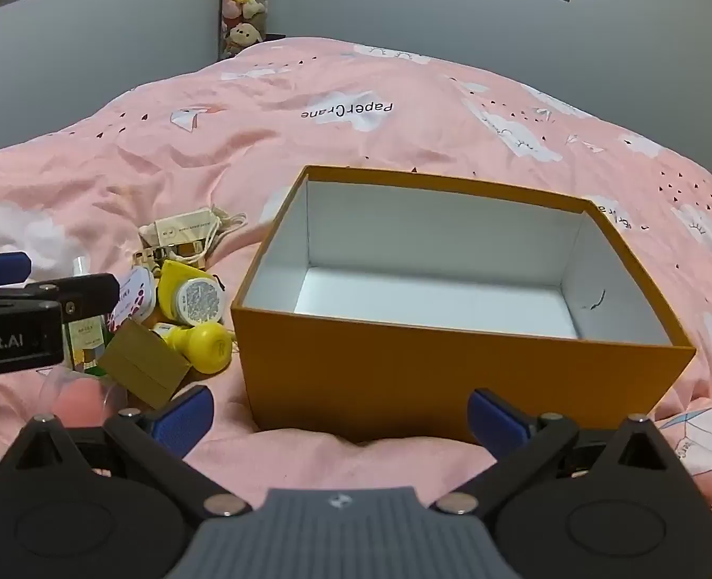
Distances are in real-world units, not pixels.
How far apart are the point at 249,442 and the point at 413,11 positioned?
218.3cm

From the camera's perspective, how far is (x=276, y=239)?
27.8 centimetres

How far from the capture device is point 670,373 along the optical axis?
200 mm

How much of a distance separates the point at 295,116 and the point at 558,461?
719mm

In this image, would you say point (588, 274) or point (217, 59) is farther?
point (217, 59)

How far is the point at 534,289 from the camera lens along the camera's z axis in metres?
0.411

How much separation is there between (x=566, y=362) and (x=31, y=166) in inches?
20.50

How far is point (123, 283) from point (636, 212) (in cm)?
83.9

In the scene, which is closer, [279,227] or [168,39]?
[279,227]

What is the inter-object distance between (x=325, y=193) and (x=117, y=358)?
0.788 ft

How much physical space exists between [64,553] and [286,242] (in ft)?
0.928

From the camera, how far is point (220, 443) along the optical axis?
203 mm

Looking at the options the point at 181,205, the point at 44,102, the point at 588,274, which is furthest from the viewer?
the point at 44,102

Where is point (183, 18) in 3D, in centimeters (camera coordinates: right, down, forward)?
(-86.1, -138.4, 152.3)

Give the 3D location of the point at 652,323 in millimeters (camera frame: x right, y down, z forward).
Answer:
(223, 24, 236)

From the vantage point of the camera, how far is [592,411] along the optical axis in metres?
0.224

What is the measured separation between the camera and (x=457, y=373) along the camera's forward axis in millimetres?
211

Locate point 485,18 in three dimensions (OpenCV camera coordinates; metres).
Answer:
(0.682, -1.401, 1.615)

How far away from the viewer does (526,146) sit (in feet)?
2.417

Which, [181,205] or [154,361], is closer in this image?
[154,361]

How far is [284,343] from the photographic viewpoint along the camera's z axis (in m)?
0.209

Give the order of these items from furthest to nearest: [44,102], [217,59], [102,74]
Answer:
[217,59] > [102,74] > [44,102]

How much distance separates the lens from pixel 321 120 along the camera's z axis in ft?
2.181
